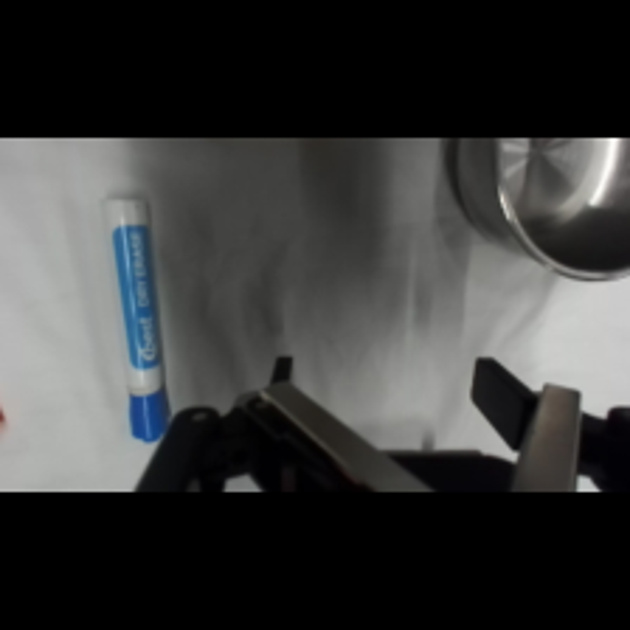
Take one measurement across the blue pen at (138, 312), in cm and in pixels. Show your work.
Real size ~ 12.2 cm
Opposite edges: (127, 200), (152, 441)
Size in the image = sqrt((152 - 127)**2 + (441 - 200)**2) = 242 px
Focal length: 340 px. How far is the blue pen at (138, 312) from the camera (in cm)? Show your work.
Depth = focal length * real size / size in the image = 340 * 12.2 / 242 = 17.1 cm
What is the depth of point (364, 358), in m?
0.213
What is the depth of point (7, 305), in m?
0.167
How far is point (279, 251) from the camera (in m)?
0.186
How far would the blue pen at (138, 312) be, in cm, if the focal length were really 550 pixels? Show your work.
Depth = focal length * real size / size in the image = 550 * 12.2 / 242 = 27.7 cm
